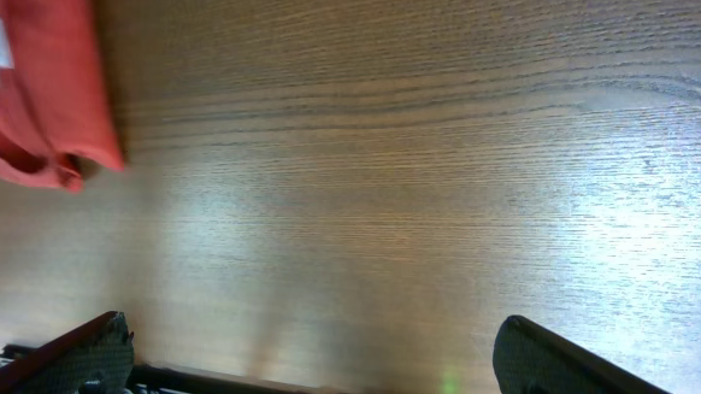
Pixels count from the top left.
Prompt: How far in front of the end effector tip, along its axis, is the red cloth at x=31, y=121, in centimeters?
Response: around 21.3 centimeters

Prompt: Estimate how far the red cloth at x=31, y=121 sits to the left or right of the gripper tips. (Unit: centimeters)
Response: left 21.3 centimeters

